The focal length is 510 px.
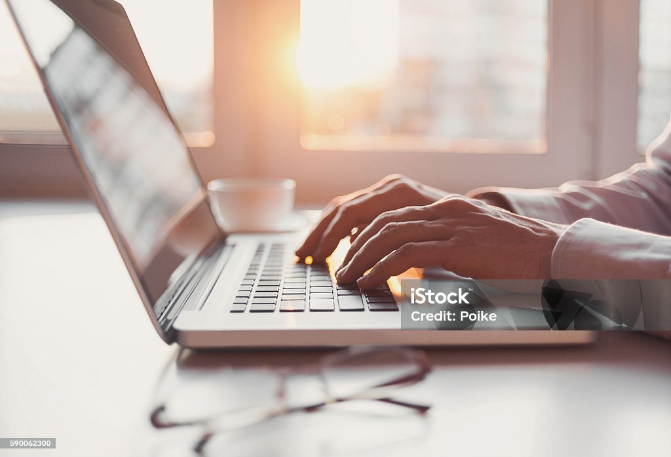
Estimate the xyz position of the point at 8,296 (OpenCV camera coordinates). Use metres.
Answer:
(-0.35, 0.07, 0.54)

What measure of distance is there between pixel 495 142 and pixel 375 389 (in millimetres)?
1057

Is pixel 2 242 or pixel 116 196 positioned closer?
pixel 116 196

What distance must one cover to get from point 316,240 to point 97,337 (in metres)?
0.27

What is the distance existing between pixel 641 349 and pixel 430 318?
164mm

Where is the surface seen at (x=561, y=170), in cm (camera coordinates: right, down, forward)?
(53, -14, 119)

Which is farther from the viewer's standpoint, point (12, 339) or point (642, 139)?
point (642, 139)

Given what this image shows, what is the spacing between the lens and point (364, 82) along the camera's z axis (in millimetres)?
1338

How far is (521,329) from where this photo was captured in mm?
379

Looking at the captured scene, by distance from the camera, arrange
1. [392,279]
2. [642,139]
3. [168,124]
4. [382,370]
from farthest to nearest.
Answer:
1. [642,139]
2. [168,124]
3. [392,279]
4. [382,370]

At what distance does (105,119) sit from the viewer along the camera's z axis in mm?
448

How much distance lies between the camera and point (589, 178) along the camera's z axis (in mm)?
1196

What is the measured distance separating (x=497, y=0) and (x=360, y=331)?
1.18m

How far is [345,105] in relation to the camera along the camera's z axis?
53.4 inches

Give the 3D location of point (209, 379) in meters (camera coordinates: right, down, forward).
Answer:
(-0.09, 0.10, 0.34)

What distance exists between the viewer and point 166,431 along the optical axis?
280mm

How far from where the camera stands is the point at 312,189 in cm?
121

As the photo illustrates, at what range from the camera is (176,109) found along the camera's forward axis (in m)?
1.26

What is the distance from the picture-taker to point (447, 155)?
1187 millimetres

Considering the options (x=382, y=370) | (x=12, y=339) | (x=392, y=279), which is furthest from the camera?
(x=392, y=279)

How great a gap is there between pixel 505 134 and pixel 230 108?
68 cm

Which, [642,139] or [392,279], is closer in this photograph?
[392,279]

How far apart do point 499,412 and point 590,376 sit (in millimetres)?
88
